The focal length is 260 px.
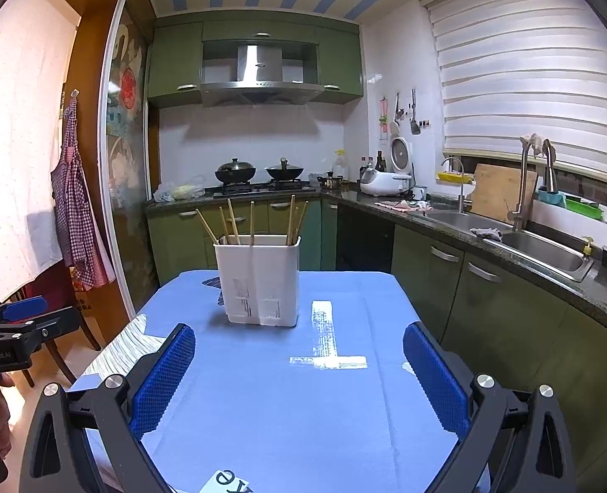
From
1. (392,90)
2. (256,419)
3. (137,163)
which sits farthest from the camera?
(392,90)

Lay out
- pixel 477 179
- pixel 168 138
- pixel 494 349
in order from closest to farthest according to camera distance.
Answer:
pixel 494 349 < pixel 477 179 < pixel 168 138

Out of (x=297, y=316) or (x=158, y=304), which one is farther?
(x=158, y=304)

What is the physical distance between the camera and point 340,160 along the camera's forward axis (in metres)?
2.362

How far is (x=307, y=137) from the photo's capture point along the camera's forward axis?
2.258 meters

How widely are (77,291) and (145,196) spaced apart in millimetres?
897

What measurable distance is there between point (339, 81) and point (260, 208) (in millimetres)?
1254

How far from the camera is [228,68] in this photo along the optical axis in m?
1.830

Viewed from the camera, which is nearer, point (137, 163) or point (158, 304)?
point (158, 304)

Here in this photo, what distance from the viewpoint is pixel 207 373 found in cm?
33.4

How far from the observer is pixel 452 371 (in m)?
0.069

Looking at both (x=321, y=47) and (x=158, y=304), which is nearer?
(x=158, y=304)

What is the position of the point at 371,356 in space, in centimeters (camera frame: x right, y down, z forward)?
(11.0, 17.4, 37.3)

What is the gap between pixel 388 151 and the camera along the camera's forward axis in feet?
6.070

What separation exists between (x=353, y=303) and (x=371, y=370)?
0.665 ft

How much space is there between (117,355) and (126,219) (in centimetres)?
119.3

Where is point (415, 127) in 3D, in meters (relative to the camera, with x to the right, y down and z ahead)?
(0.778, -0.832, 1.534)

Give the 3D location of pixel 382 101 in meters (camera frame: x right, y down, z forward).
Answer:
(0.653, -1.199, 1.812)

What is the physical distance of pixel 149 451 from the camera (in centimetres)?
18.8

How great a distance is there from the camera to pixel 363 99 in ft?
6.308

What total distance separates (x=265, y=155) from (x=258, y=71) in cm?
76.4

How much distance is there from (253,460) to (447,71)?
1.960m

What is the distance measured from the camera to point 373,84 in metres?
1.822
